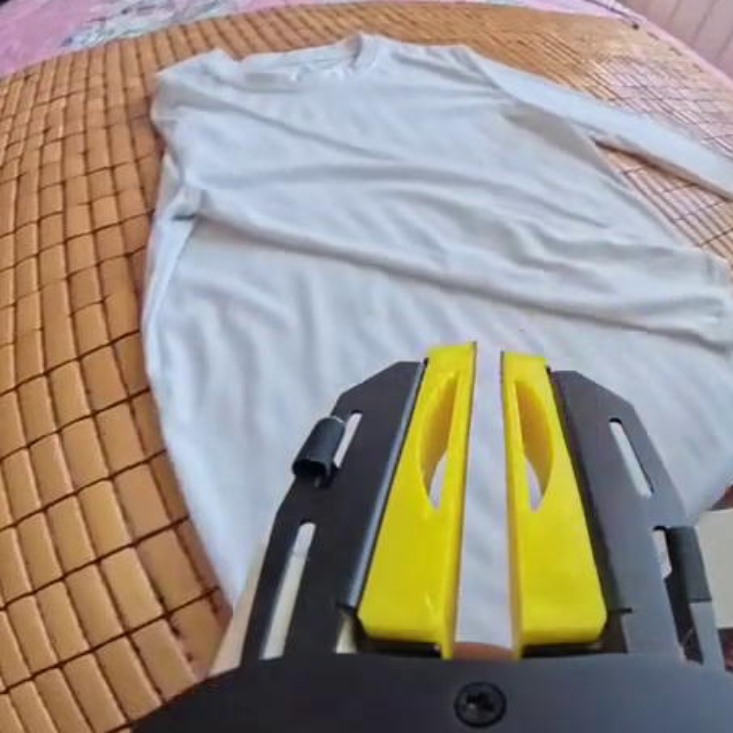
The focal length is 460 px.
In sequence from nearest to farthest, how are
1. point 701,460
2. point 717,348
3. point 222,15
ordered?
point 701,460 < point 717,348 < point 222,15

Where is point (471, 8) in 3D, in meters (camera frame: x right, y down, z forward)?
(0.163, -0.706, 0.721)

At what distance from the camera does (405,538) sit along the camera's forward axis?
0.075m

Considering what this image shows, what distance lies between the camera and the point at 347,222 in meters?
0.368

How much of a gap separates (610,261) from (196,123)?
0.431 metres

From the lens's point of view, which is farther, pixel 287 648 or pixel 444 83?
pixel 444 83

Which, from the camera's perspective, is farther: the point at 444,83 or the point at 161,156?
the point at 444,83

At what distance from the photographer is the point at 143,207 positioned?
367 millimetres

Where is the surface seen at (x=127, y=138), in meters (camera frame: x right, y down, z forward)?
(-0.262, -0.225, 0.419)

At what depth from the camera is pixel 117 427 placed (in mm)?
270

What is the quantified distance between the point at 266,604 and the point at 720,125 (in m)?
0.981

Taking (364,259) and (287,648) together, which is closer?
(287,648)

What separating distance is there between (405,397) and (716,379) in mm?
344

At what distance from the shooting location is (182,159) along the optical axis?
1.298ft

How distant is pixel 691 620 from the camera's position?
2.01 inches

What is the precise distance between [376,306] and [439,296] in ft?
0.158

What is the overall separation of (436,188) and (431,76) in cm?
24.3

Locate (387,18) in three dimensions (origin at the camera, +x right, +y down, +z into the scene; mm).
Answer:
(0, -572, 633)

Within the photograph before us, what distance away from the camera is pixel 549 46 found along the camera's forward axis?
65.6 cm

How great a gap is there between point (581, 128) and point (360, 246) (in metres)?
0.357

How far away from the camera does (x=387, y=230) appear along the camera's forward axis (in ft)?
1.197

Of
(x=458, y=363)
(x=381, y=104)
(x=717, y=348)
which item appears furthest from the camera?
(x=381, y=104)

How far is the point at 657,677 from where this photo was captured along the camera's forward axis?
4.2 centimetres
